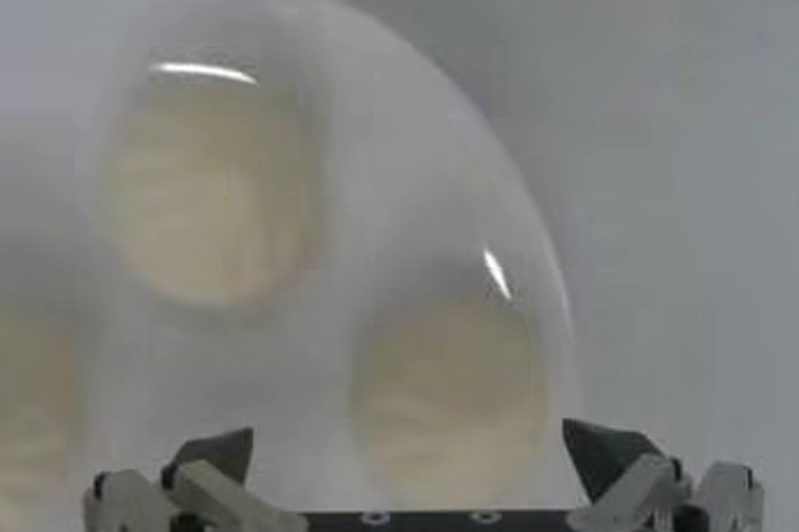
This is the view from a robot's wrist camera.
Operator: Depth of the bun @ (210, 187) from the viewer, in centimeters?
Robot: ~29.3 cm
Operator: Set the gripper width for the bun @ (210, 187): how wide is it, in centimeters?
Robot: ~8.1 cm
